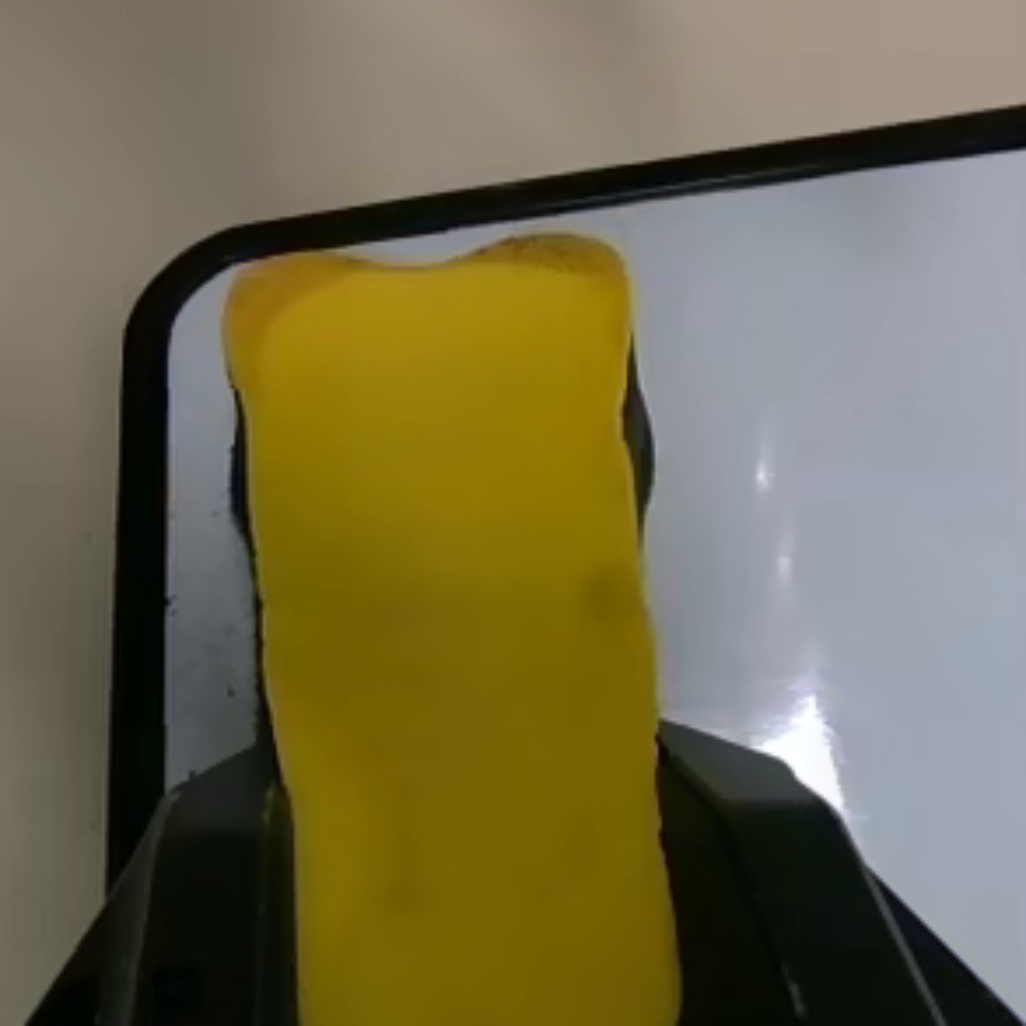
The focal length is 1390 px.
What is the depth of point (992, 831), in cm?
10.0
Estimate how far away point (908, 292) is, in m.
0.119
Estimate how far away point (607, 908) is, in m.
0.084
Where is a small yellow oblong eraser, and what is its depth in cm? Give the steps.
Location: (456, 688)
Edge pixels: (265, 706), (653, 676)
Size in pixels = √((653 - 265)² + (706 - 676)²) = 389 px
Physical size ≈ 2.6 cm
Distance from the camera = focal length × physical size / size in pixels = 1390 × 2.6 / 389 = 9.3 cm
